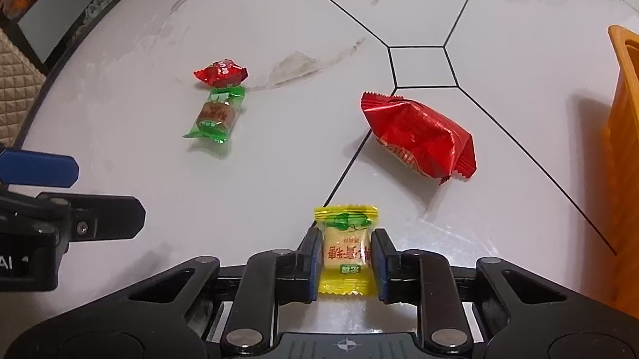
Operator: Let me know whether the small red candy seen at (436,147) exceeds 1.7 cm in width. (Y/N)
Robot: Y
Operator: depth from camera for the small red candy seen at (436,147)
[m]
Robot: Approximately 0.170 m
